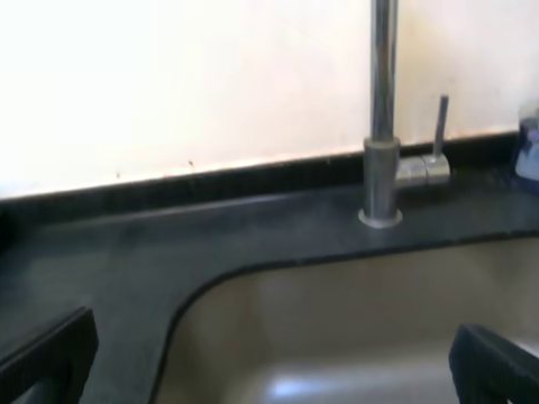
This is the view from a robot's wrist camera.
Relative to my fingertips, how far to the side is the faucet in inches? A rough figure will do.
To be in line with the faucet, the fingertips should slide 5 in to the right.
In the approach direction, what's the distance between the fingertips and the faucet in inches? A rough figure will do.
Looking down the gripper's axis, the fingertips are behind the faucet by 11 in.
